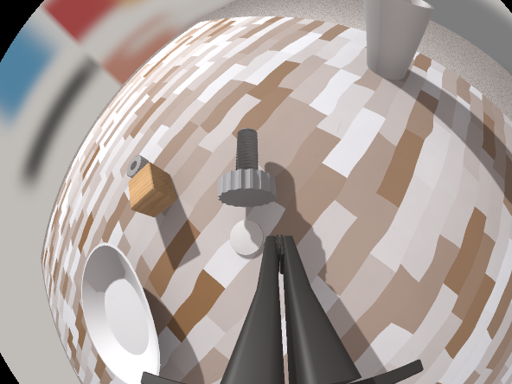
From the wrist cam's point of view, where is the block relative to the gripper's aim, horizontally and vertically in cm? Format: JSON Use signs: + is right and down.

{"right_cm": -10.1, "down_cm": -2.2}

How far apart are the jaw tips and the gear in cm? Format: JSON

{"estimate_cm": 17.3}

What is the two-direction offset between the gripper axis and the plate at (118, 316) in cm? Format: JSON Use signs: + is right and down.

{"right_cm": -17.8, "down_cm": 10.0}

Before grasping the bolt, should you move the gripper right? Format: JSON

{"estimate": false}

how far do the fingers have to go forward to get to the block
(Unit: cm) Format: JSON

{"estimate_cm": 3.6}

